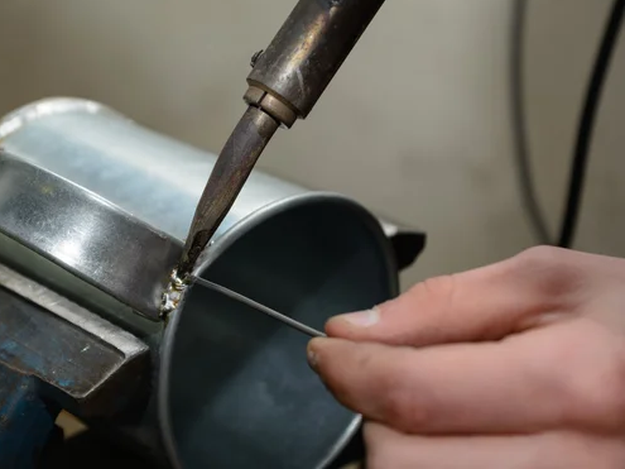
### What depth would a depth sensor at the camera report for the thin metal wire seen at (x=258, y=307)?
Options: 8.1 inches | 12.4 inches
12.4 inches

